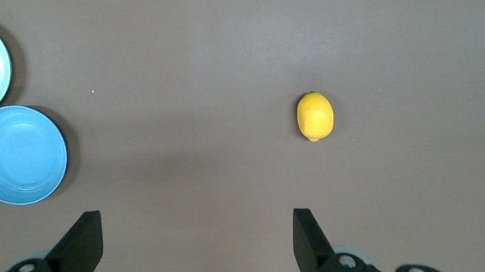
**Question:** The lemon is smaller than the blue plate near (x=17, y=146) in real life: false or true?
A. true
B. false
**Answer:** A.

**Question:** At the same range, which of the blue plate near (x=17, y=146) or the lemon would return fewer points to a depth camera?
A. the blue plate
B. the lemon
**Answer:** B.

